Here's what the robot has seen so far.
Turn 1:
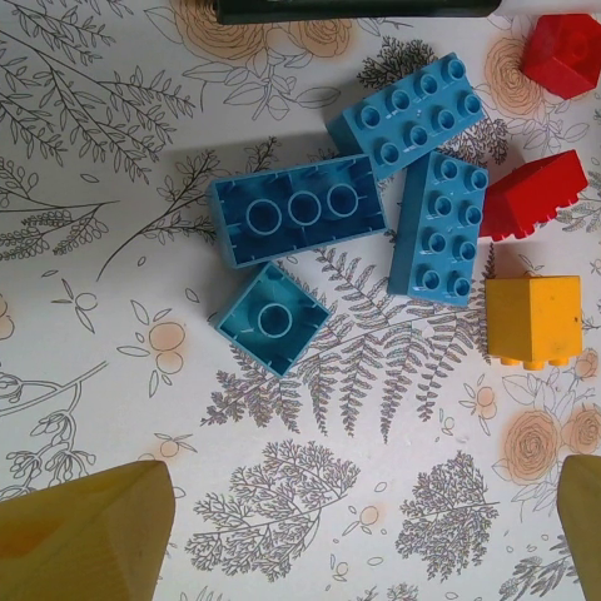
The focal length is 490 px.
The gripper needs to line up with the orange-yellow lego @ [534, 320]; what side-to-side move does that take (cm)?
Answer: 7.8 to the right
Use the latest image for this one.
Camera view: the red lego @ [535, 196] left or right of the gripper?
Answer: right
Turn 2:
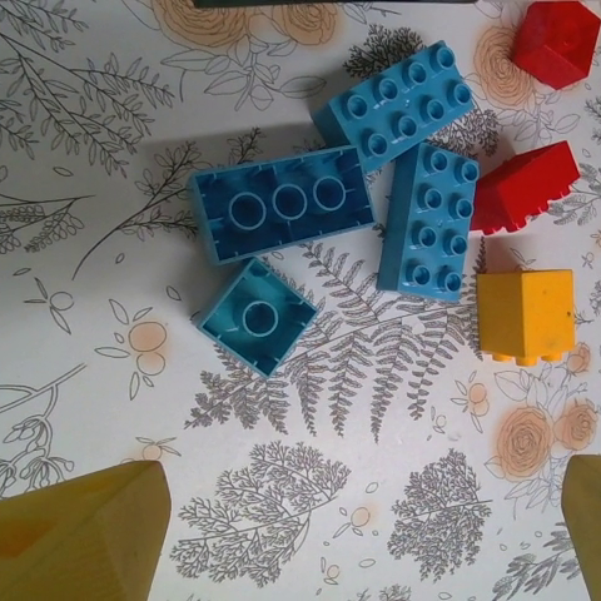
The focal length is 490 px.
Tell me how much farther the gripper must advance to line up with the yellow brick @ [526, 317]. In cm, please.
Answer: 12.1
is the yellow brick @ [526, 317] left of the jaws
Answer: no
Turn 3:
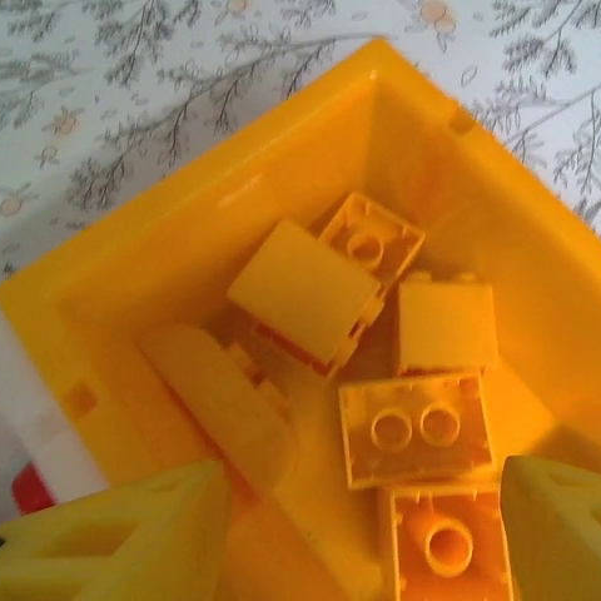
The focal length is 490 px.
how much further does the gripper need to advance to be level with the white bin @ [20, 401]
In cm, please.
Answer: 1.7
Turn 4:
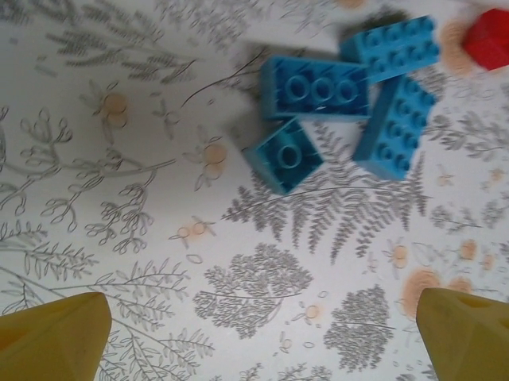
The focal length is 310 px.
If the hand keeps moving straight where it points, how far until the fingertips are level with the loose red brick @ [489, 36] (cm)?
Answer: 18.1
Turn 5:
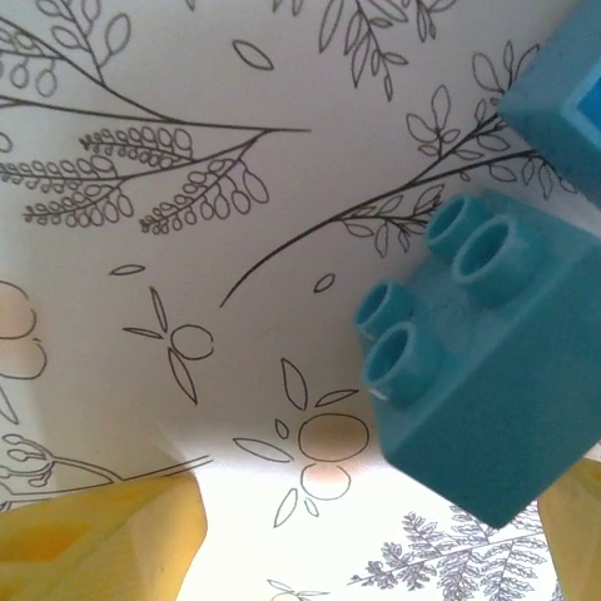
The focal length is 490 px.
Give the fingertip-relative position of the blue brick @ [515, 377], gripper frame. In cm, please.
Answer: 1.5 to the right, then 4.3 up, then 2.8 back
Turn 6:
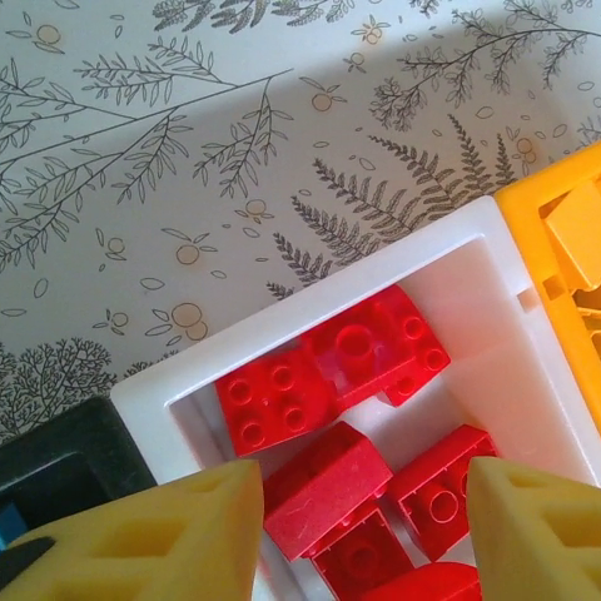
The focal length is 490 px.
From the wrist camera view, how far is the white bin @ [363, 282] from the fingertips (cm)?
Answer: 5.8
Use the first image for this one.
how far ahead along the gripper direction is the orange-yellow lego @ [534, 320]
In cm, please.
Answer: 12.5
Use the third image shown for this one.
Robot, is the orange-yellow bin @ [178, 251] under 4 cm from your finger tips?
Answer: no
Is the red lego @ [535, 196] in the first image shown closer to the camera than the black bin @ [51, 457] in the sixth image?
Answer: no
